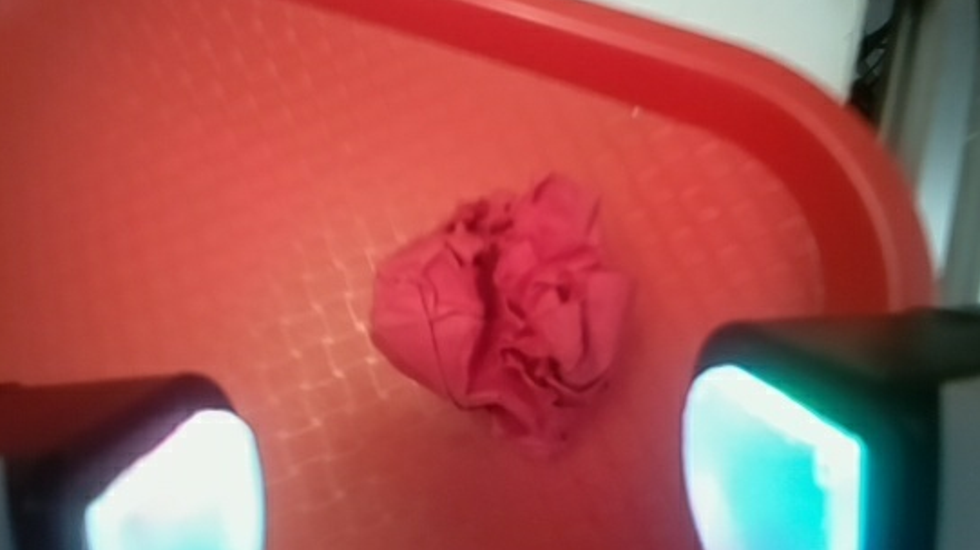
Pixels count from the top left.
The camera depth at the red paper seen at (508, 310) is 10.6 cm.
A gripper closing on the red paper seen at (508, 310) needs an opening of about 4.2 cm.
